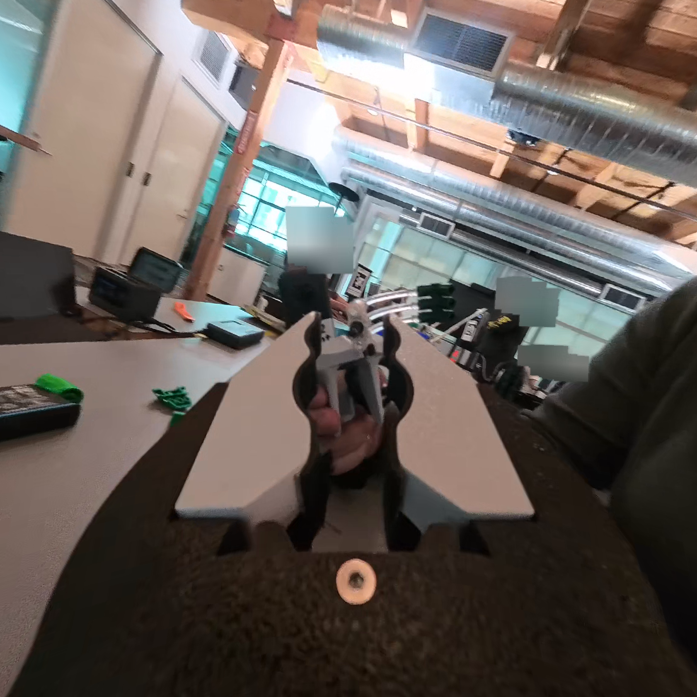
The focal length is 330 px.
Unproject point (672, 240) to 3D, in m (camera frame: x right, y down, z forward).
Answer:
(4.343, -1.442, 4.424)

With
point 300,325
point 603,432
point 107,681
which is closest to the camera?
point 107,681

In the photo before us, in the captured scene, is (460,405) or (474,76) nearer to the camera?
(460,405)

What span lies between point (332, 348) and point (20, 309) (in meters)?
0.381

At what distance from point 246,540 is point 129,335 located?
0.422m

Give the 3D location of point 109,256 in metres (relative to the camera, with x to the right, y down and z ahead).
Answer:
(-2.877, -1.099, 4.072)

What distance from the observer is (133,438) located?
0.736 feet

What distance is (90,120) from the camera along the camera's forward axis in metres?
3.352

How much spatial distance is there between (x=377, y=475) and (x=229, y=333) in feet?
1.049

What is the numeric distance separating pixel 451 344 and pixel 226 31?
417.7 centimetres

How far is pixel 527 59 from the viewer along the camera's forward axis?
296.0cm

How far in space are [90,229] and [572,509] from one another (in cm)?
494.2

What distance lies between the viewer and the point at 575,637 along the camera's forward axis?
1.72 inches

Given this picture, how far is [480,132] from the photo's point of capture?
4.336 metres

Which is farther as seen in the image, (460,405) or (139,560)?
(460,405)

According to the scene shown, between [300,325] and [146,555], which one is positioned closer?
[146,555]

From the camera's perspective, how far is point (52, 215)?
3.398m

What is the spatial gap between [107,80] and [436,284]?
187.10 inches

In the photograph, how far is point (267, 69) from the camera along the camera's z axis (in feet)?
11.322

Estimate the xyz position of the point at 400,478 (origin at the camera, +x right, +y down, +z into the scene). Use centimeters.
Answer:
(1.1, 2.8, 7.1)

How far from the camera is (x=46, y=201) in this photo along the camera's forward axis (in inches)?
130.10

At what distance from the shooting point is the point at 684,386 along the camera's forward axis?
26.9 cm

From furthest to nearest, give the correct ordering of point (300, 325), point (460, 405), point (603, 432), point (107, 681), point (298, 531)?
point (603, 432)
point (298, 531)
point (300, 325)
point (460, 405)
point (107, 681)
